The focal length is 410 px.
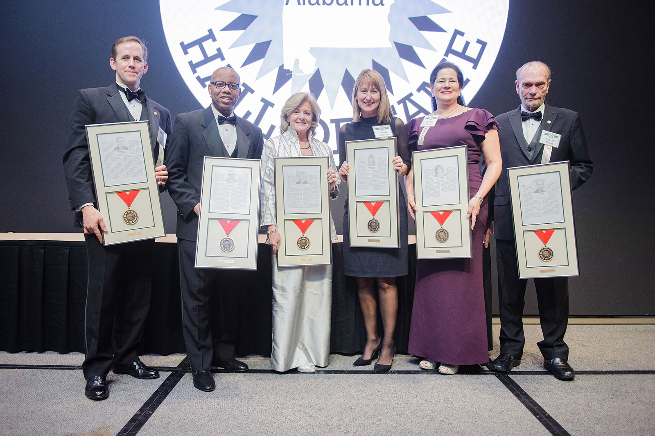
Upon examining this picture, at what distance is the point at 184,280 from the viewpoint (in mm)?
2230

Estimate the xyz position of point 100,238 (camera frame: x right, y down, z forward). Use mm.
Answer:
(-1138, 102, 2066)

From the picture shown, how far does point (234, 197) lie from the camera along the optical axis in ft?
7.13

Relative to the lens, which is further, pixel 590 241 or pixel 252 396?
pixel 590 241

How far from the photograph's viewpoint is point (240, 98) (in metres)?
3.40

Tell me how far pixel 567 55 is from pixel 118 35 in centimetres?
378

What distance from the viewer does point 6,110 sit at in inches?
135

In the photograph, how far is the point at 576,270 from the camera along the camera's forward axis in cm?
222

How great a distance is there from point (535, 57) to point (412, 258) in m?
2.20

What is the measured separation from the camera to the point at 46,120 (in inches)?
135

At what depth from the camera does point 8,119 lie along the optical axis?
3.44 meters

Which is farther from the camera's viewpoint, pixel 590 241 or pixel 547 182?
pixel 590 241

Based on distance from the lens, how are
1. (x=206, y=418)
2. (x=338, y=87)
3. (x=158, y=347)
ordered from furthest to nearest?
(x=338, y=87) > (x=158, y=347) > (x=206, y=418)

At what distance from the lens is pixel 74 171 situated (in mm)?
2068

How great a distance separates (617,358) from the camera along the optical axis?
103 inches

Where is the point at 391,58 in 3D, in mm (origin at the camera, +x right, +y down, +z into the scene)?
(528, -1323, 3412)

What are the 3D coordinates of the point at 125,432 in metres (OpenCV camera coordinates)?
(-0.83, 0.88, 1.70)

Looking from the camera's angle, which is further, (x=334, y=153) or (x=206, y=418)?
(x=334, y=153)

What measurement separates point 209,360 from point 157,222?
797 mm

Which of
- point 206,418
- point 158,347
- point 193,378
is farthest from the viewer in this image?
point 158,347

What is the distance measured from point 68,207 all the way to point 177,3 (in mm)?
1926

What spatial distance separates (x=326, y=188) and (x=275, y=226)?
13.9 inches

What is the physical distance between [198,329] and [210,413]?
481mm
